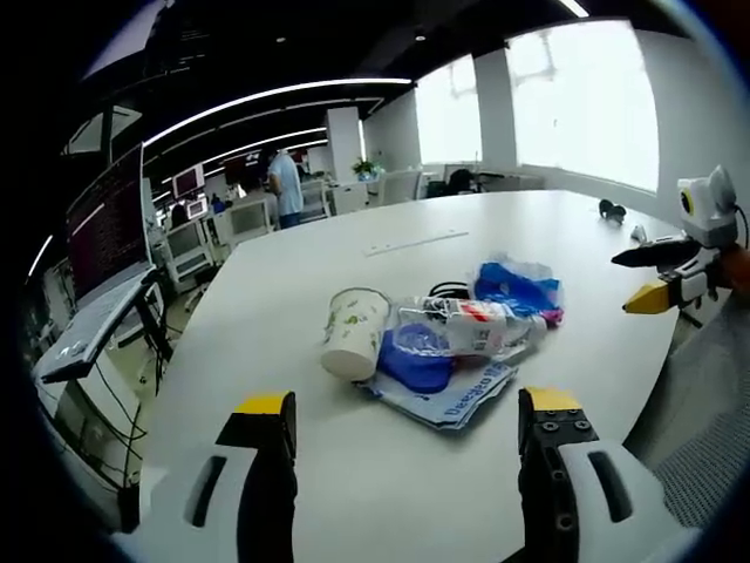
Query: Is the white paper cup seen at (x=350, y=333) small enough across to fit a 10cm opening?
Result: yes
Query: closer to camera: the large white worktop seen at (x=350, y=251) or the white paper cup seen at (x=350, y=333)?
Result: the white paper cup
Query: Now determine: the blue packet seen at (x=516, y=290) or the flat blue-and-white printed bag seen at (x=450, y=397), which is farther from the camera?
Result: the blue packet
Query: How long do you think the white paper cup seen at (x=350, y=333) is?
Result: 9.7cm
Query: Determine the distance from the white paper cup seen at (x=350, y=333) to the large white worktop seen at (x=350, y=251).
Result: 42.5cm
